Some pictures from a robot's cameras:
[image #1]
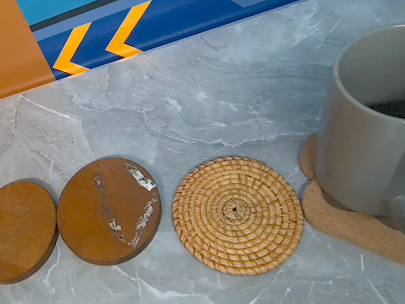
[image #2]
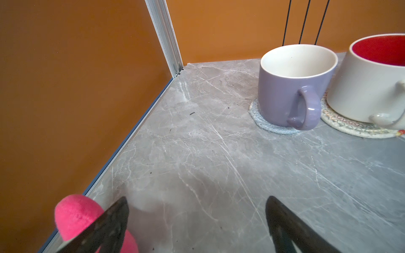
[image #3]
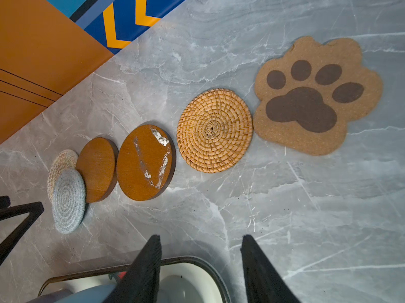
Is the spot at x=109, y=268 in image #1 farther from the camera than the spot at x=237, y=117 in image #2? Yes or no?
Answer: yes
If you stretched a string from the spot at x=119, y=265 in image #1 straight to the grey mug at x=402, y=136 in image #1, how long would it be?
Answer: 22.8 cm
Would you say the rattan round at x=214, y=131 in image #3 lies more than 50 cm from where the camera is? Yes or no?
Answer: no
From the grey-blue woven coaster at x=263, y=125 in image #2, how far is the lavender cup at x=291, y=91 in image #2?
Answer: 7.7 cm
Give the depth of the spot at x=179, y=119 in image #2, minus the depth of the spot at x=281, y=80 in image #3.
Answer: 11.1 cm
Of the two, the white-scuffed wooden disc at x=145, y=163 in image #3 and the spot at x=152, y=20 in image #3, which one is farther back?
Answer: the spot at x=152, y=20 in image #3
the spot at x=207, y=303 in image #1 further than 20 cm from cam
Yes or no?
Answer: yes
